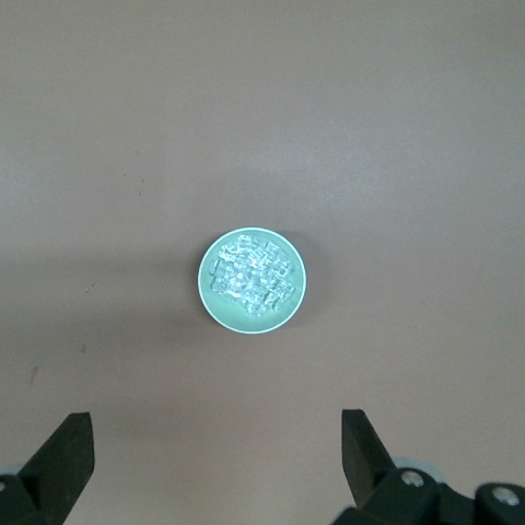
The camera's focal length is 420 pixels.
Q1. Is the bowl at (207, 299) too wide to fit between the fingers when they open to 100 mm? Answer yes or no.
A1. yes

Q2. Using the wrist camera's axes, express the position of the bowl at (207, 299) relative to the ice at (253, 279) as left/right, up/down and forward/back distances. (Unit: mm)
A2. left: 59 / down: 25 / back: 13

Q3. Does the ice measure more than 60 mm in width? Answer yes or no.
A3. yes

